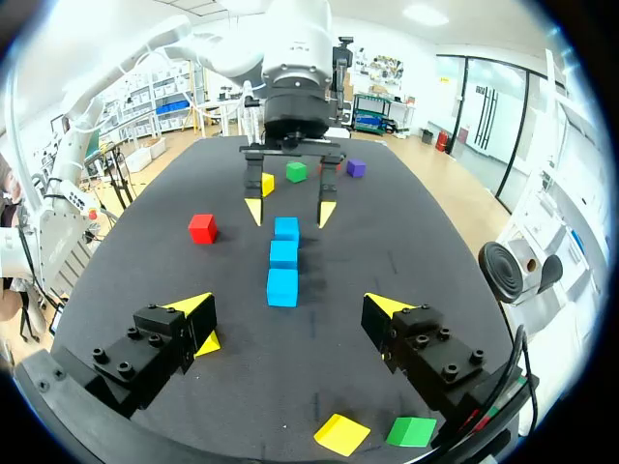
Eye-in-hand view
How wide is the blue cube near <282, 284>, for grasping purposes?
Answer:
Roughly 2.9 cm
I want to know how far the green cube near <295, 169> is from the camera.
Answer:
Roughly 39.0 cm
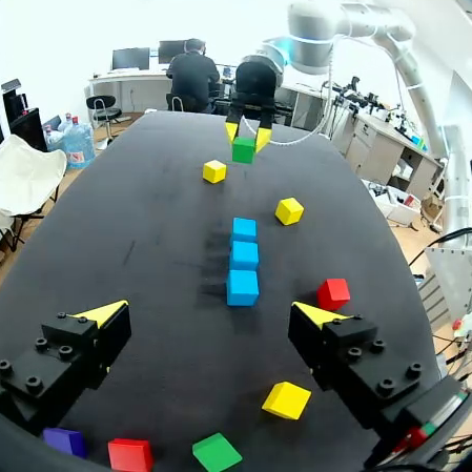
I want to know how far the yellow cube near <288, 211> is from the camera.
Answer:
Roughly 32.8 cm
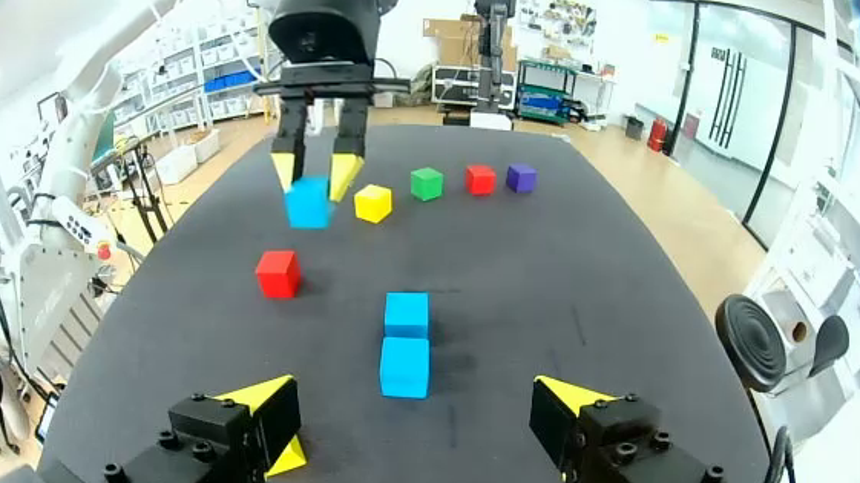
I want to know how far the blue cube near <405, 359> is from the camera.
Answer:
Roughly 19.7 cm
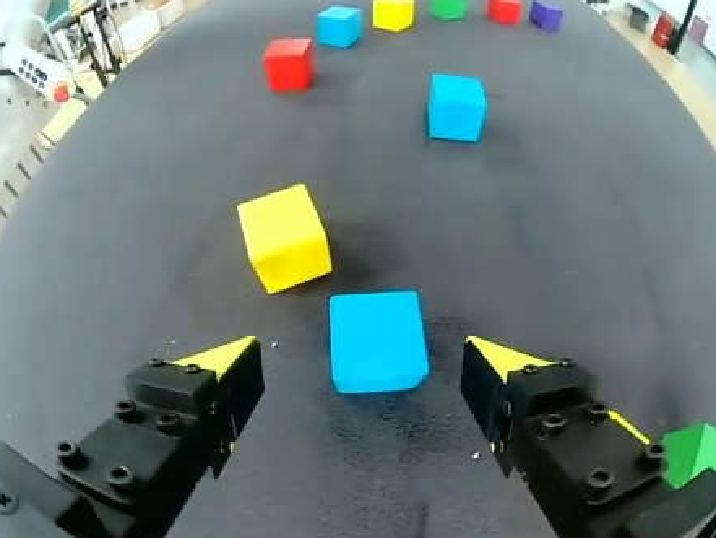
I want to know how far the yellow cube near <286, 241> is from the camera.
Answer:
Roughly 12.4 cm
